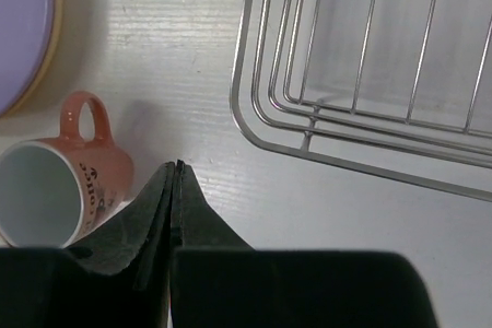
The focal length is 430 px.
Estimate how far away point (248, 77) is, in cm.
29.4
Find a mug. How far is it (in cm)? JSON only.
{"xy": [55, 187], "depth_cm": 28.7}
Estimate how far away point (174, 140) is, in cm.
31.5
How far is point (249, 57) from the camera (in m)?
0.29
